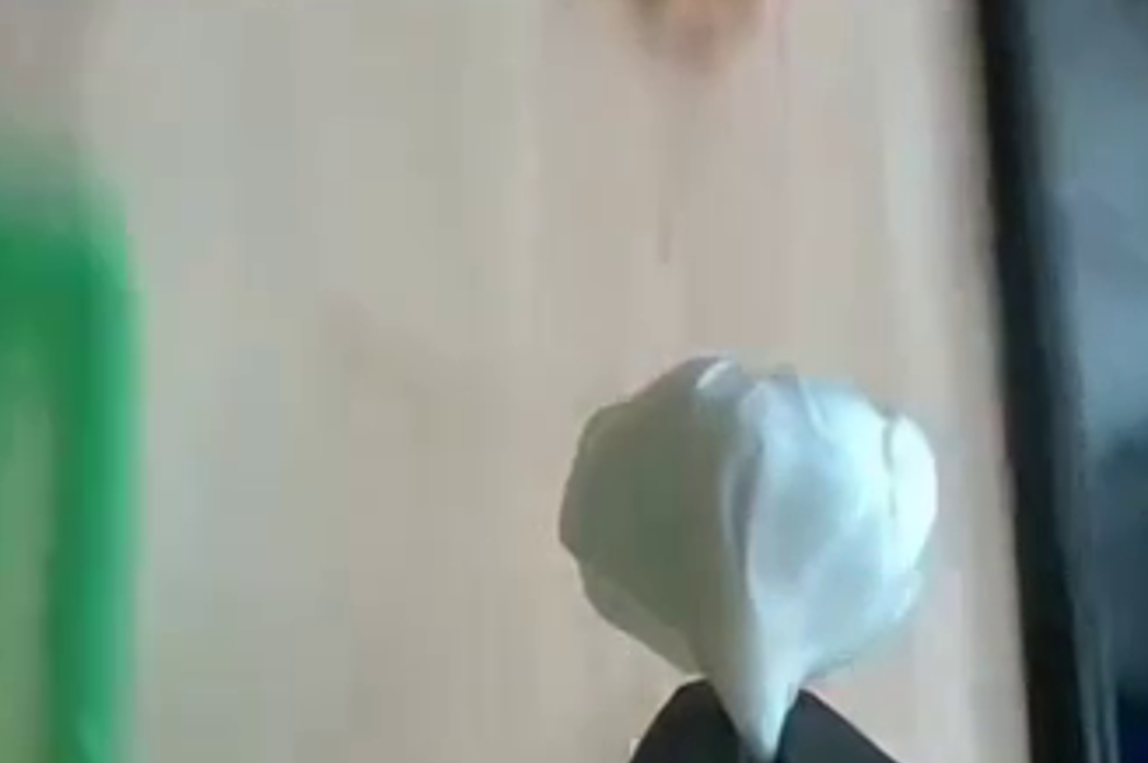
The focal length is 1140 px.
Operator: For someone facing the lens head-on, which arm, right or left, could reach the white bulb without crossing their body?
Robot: left
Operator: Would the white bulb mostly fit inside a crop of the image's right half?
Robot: yes
